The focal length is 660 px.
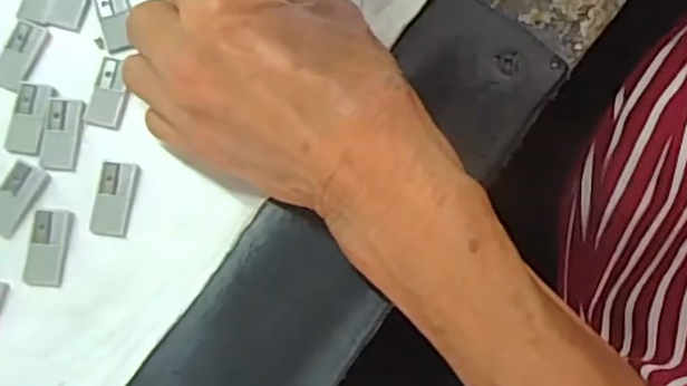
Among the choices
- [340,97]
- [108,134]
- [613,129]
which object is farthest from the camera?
[613,129]

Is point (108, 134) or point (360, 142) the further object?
point (108, 134)

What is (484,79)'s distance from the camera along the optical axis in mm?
249

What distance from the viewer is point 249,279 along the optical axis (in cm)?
23.0

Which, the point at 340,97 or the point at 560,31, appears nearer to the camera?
the point at 340,97

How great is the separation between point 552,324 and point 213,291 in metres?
0.112

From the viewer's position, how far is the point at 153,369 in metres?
0.222

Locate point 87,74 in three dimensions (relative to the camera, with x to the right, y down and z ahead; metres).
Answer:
(-0.101, -0.047, 0.261)

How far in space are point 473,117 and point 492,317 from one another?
0.083 metres

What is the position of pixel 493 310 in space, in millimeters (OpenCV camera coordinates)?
(44, 34, 192)

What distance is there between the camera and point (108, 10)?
26.7cm

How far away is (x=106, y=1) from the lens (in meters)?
0.268

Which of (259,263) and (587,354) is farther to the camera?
(259,263)

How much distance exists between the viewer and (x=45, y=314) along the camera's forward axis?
0.788 ft

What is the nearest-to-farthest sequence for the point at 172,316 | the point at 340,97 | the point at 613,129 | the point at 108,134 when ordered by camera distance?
the point at 340,97 < the point at 172,316 < the point at 108,134 < the point at 613,129

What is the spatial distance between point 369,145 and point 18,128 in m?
0.147

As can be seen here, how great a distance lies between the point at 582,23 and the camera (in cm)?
26.6

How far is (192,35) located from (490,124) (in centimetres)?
11.3

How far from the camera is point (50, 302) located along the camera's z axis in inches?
9.48

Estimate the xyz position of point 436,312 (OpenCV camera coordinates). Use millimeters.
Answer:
(29, 37, 203)

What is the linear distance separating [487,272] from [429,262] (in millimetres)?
17

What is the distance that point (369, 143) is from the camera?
192 mm

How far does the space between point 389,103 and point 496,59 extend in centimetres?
7.6
